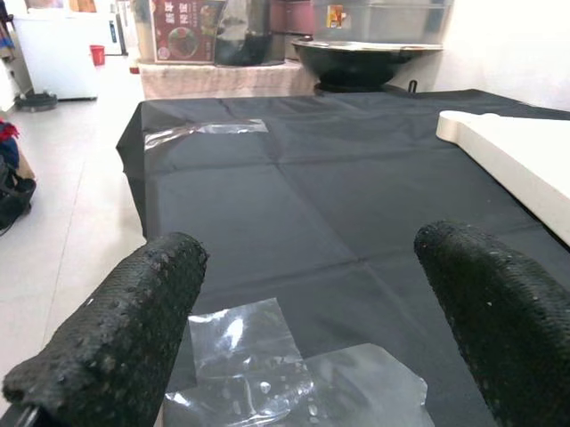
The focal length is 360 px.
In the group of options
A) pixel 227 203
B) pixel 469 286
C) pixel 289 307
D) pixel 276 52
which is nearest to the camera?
pixel 469 286

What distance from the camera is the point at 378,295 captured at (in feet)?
0.797

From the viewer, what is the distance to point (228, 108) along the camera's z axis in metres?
0.655

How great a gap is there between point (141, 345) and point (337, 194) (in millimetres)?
320

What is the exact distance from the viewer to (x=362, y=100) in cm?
74.9

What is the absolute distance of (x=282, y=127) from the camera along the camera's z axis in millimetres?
558

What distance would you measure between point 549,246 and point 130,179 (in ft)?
2.381

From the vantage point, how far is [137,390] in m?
0.062

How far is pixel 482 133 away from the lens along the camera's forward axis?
1.608 feet

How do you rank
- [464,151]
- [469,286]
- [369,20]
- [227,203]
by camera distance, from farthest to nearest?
[369,20]
[464,151]
[227,203]
[469,286]

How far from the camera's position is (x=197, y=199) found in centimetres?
34.8

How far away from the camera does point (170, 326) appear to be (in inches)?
2.98

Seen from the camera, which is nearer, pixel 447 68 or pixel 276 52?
pixel 447 68

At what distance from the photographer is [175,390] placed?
0.179 meters

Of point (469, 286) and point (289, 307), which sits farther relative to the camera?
point (289, 307)

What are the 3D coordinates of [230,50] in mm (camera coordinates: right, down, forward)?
(-185, -524, 1160)

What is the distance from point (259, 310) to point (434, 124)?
0.520 metres

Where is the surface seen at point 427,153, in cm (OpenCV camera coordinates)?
(19.1, -8.2, 49.6)

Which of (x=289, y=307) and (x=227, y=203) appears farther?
(x=227, y=203)

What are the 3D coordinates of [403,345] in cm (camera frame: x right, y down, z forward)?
(6.6, 7.6, 20.7)

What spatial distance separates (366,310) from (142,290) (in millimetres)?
186

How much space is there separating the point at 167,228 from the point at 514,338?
0.923 feet

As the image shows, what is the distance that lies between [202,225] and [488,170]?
36.2cm
